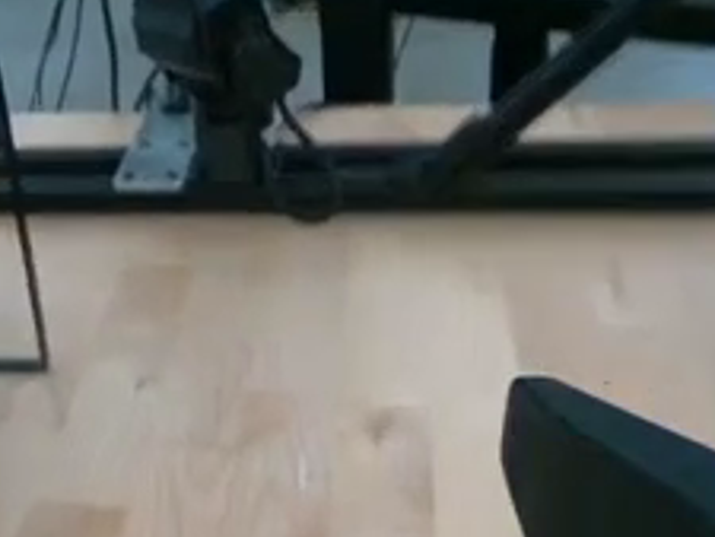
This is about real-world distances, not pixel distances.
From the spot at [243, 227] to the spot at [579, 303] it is 22.6 centimeters.
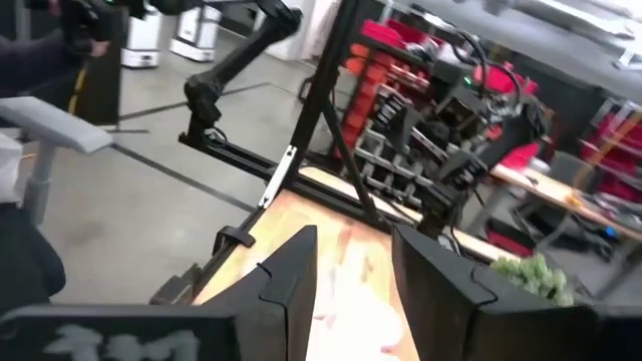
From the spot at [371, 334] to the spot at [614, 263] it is 337.0 centimeters.
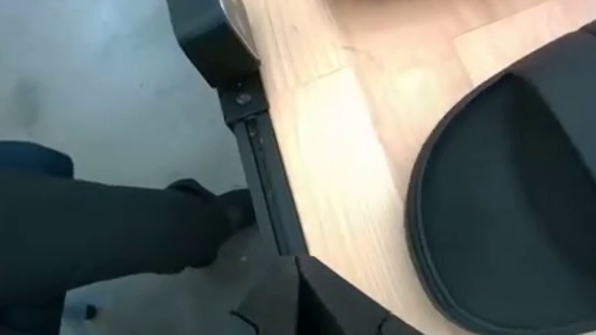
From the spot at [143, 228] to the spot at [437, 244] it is 52.1 centimeters.
